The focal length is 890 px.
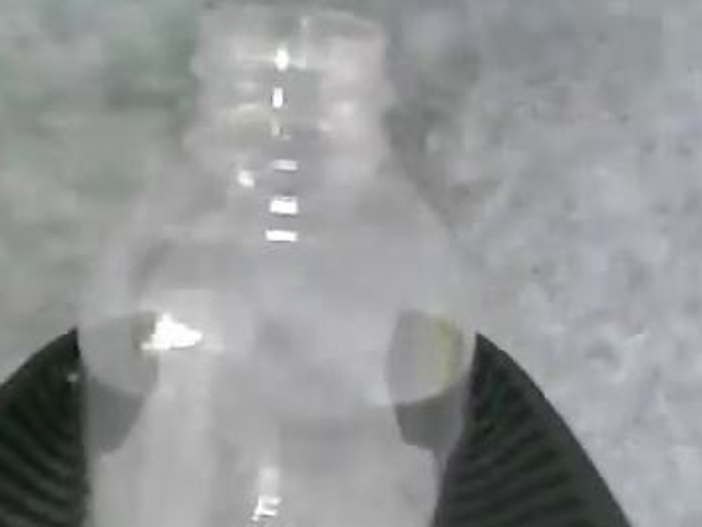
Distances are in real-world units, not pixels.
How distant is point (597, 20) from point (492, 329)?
0.194 ft

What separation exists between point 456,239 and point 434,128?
0.021 metres

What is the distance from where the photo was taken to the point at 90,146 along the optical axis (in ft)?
0.478

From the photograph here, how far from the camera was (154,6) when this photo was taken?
0.141 metres

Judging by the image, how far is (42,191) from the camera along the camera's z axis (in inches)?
5.76

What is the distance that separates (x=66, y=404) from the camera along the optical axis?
0.361ft

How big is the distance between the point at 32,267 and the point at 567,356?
100mm

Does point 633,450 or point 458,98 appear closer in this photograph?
point 458,98

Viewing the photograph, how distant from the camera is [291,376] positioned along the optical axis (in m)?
0.120

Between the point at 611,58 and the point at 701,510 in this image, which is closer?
the point at 611,58

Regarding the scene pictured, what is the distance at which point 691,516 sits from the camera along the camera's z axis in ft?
0.629

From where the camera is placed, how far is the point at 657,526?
0.191 metres

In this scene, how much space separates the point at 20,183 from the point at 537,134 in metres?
0.090

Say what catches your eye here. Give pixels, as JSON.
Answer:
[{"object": "clear open-necked plastic bottle", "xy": [281, 291]}]

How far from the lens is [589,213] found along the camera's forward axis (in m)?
0.168

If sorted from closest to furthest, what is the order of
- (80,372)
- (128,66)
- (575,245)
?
1. (80,372)
2. (128,66)
3. (575,245)

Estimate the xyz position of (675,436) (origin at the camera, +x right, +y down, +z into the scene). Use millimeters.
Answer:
(64, 34, 186)

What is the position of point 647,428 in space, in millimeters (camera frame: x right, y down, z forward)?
(58, 32, 184)
